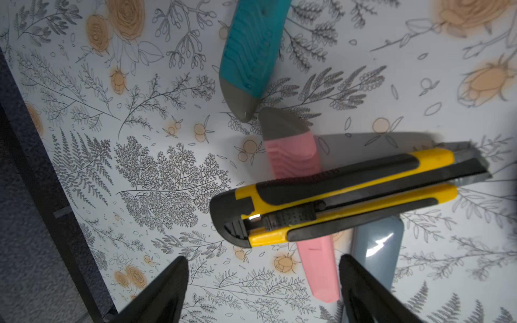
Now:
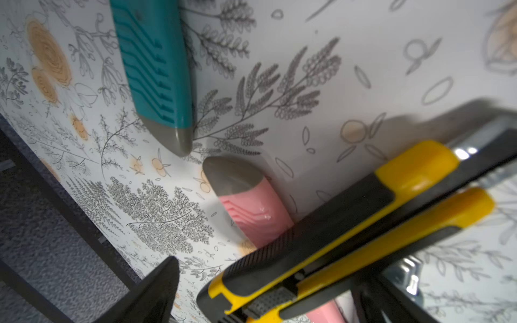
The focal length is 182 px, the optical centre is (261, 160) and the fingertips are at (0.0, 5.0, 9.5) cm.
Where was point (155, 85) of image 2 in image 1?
[251, 60]
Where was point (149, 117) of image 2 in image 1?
[231, 81]
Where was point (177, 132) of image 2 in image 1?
[249, 100]
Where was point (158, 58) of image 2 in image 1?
[263, 42]
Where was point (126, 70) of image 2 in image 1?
[229, 42]
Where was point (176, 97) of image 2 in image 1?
[264, 73]
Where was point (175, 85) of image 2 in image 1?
[268, 64]
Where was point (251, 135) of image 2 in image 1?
[305, 117]
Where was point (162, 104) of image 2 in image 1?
[250, 75]
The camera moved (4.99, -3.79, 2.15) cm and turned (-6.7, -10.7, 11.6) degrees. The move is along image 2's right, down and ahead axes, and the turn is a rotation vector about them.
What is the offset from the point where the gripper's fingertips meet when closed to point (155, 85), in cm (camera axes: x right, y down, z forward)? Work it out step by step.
Same point in image 1: (251, 60)
Lens distortion: small
Corrected for the turn = (251, 60) rotated by (6.7, 10.7, -11.6) degrees = (262, 32)
Disparity in x = 262 − 155 = 107 px
Pixels from centre = 262 − 261 = 1 px
Depth = (focal length × move right − pixels from centre × move ahead) ÷ disparity = (182 × 4.99 − 1 × 2.15) ÷ 107 = (908.18 − 2.15) ÷ 107 = 906.03 ÷ 107 = 8.5 cm
Right of the camera ≈ -5.0 cm
Down from the camera ≈ -3.3 cm
Offset = (right, down, depth) − fingertips = (-5.0, -3.3, 8.5) − (0.0, 5.0, 9.5) = (-5.0, -8.3, -1.0) cm
Between the fingers? no
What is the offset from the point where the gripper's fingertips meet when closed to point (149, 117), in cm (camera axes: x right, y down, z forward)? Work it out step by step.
Same point in image 1: (231, 81)
Lens distortion: small
Corrected for the turn = (231, 81) rotated by (6.7, 10.7, -11.6) degrees = (246, 61)
Disparity in x = 246 − 149 = 97 px
Pixels from centre = 246 − 261 = -15 px
Depth = (focal length × move right − pixels from centre × move ahead) ÷ disparity = (182 × 4.99 − (-15) × 2.15) ÷ 97 = (908.18 − (-32.25)) ÷ 97 = 940.43 ÷ 97 = 9.7 cm
Right of the camera = (x − centre x) × depth ÷ focal length = (149 − 261) × 9.7 ÷ 182 = -6.0 cm
Down from the camera = (y − centre y) × depth ÷ focal length = (117 − 160) × 9.7 ÷ 182 = -2.3 cm
Offset = (right, down, depth) − fingertips = (-6.0, -2.3, 9.7) − (0.0, 5.0, 9.5) = (-6.0, -7.3, 0.2) cm
Between the fingers? no
